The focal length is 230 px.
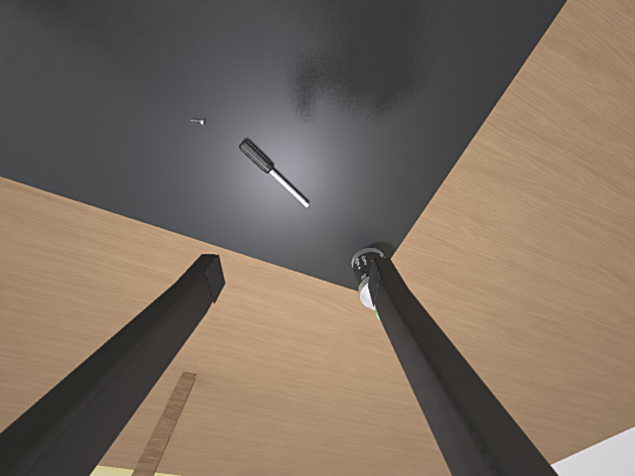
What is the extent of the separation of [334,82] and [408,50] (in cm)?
10.0

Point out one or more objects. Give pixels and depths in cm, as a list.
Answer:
- screwdriver (267, 167): 35.4 cm

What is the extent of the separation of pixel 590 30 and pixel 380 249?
1374 mm

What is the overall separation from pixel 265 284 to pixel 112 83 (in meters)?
1.32

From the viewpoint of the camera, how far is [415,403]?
89.76 inches

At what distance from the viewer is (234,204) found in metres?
0.40

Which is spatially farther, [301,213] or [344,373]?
[344,373]

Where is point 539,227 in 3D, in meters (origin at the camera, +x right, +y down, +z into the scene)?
(1.292, -0.061, 1.355)

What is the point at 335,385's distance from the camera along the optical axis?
2.11m

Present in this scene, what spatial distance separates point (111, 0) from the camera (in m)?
0.27

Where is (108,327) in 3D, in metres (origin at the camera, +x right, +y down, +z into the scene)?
(-1.530, 0.658, 1.704)

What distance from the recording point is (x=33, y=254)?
1.39 m

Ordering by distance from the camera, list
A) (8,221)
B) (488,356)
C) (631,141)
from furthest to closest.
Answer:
1. (488,356)
2. (8,221)
3. (631,141)

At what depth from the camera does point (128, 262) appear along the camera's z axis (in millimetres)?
1428

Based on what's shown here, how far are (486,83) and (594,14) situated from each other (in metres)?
1.22

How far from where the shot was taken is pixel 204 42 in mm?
294

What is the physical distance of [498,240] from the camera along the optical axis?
4.570ft

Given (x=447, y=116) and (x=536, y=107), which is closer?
(x=447, y=116)
